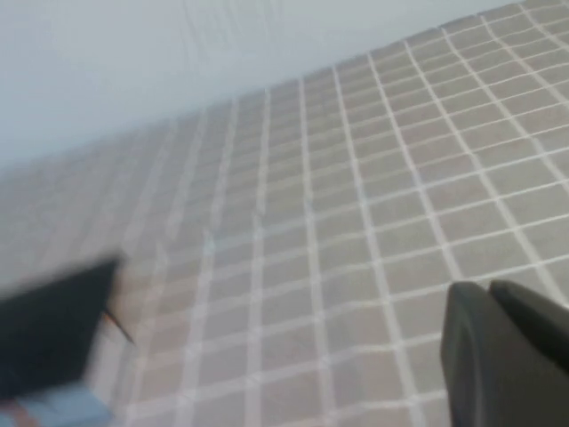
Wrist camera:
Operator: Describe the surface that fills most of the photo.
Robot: It is a grey-brown surface with a grid of pale lines.
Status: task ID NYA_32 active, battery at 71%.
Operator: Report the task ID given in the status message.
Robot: NYA_32
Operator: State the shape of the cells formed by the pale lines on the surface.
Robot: rectangular
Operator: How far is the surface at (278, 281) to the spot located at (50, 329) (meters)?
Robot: Just about 0.176m.
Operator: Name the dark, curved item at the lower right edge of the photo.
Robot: gripper finger
